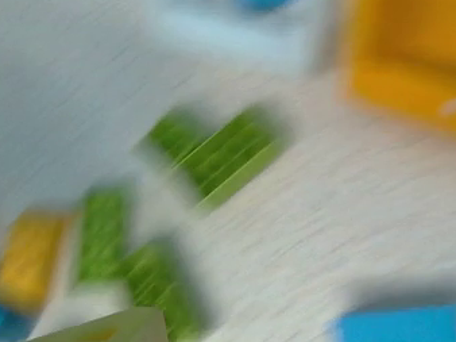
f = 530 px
In the photo, does the green brick at (107, 211) lie right or left of the blue brick at (428, 333)?
left

Toward the blue brick at (428, 333) in the image: is the green brick at (107, 211) moved up or down?
down

